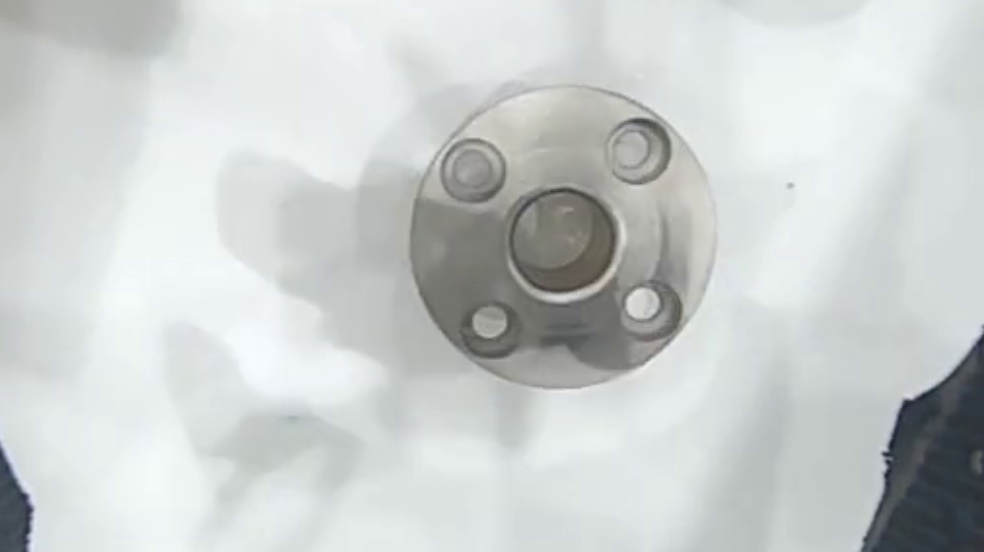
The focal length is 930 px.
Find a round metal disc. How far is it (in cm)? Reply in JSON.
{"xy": [559, 238], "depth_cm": 16.6}
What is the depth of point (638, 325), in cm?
17.1
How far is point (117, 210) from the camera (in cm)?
19.1
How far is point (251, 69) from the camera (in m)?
0.184
